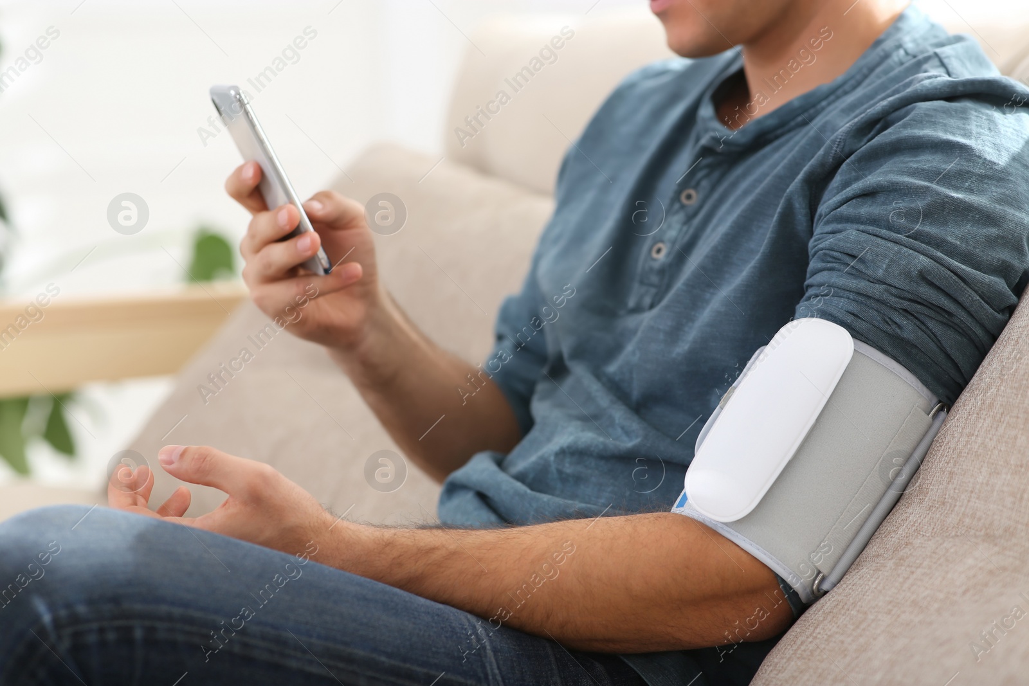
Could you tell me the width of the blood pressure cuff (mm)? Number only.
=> 131
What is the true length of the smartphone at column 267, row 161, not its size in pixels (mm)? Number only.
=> 150
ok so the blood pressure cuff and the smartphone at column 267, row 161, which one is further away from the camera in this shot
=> smartphone
